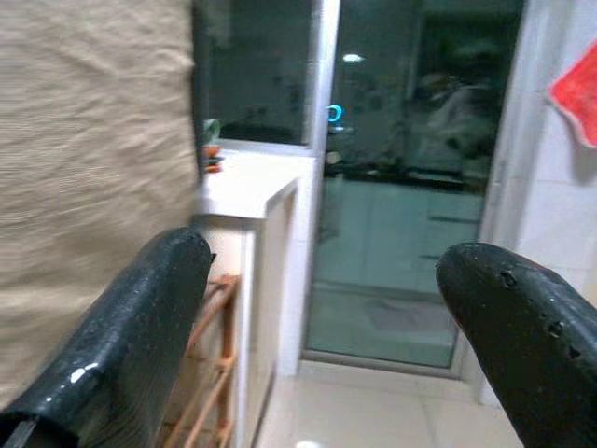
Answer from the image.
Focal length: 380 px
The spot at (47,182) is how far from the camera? 262 mm
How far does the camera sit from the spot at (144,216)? 378 mm
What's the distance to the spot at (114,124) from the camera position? 321 mm
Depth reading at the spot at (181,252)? 80 mm
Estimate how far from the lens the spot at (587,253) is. 993 mm
